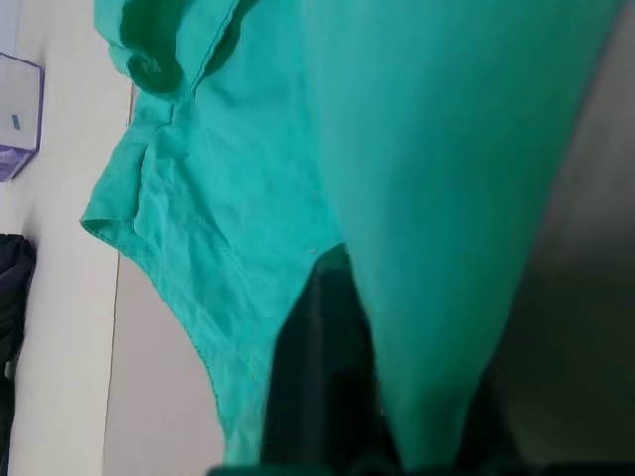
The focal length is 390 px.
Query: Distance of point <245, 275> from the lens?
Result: 12.7 cm
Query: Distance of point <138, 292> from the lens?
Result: 19.1 cm
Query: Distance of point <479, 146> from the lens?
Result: 8.4 cm
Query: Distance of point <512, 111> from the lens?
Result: 8.2 cm
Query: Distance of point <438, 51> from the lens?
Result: 8.7 cm
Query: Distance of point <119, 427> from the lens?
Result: 19.2 cm
